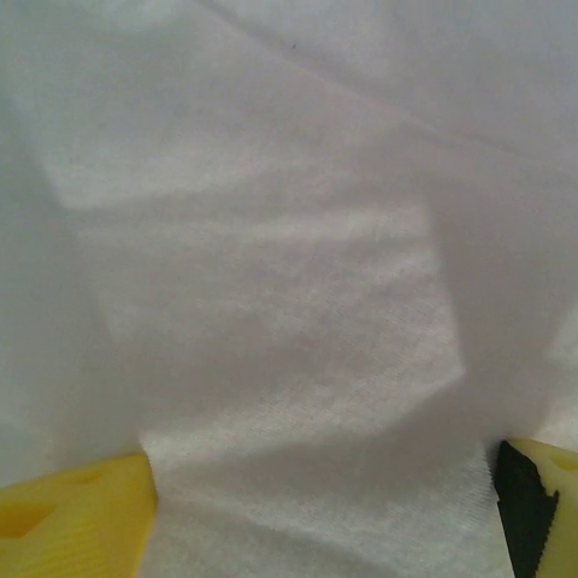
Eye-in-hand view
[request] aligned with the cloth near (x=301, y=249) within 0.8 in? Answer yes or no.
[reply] no
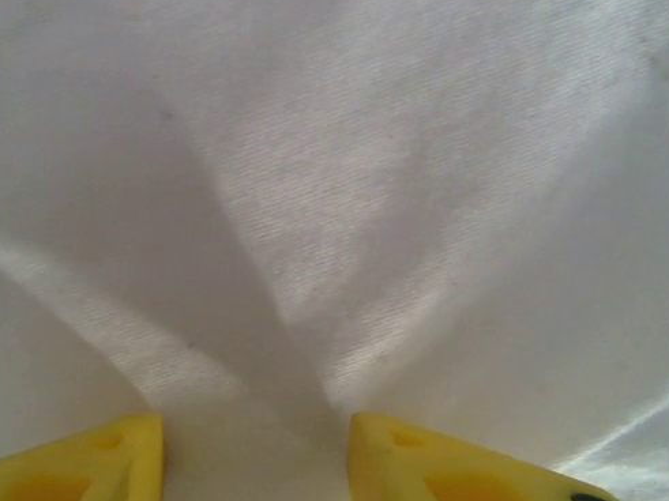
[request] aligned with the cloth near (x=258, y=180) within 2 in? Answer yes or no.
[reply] yes
